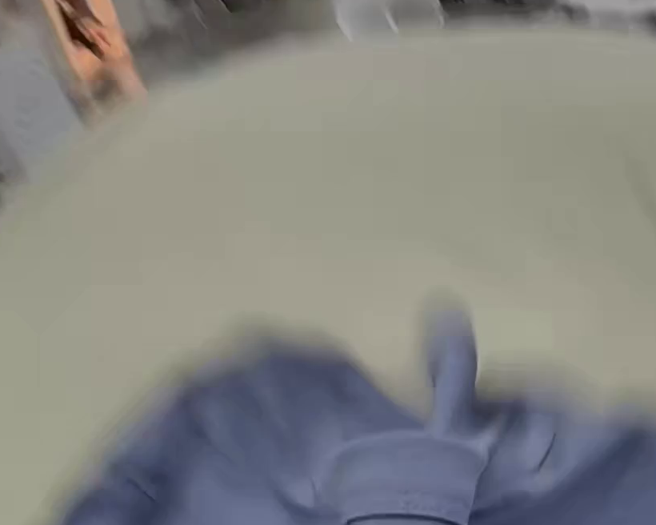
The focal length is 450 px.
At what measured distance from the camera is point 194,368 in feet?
0.785

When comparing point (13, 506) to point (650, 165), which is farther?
point (650, 165)

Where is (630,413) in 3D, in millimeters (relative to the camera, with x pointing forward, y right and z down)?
(152, 125, 60)

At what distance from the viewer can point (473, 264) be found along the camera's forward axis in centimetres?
24.0

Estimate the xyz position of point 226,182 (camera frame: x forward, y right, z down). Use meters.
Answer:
(0.392, -0.089, -0.071)

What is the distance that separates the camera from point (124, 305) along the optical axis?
303 mm

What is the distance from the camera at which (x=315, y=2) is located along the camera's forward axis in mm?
4479

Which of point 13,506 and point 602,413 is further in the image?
point 13,506

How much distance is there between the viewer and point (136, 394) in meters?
0.238

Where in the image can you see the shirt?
[406, 486]

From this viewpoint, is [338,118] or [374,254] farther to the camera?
[338,118]

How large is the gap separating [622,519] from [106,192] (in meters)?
0.523

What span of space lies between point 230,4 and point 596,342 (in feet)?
21.690

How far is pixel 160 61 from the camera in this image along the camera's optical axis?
4.372 m

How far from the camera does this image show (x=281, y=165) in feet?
1.263

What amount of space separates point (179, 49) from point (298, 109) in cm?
485.9

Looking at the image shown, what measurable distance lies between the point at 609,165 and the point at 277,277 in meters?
0.247

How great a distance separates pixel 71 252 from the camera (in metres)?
0.394
